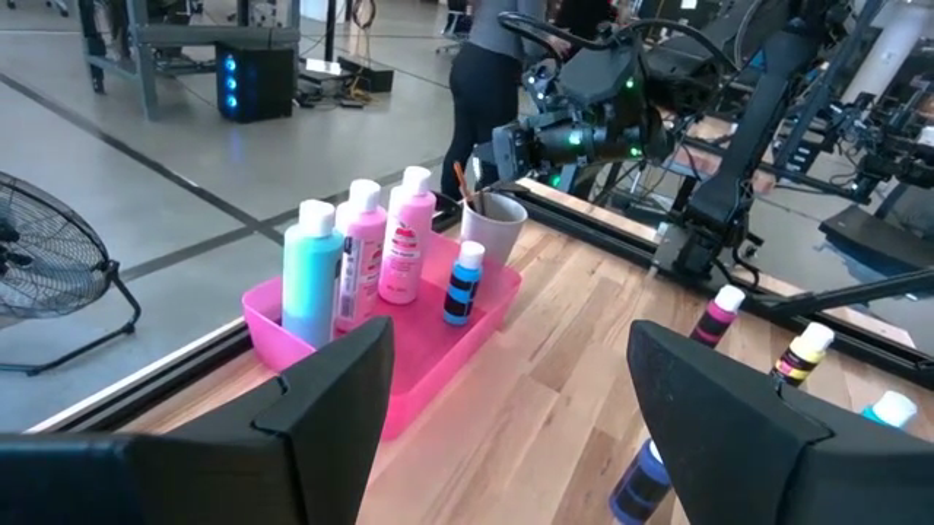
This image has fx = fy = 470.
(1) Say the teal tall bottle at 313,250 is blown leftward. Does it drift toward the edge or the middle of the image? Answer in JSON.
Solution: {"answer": "the edge"}
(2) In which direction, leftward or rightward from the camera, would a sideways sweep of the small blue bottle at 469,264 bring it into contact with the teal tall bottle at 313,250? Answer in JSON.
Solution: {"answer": "leftward"}
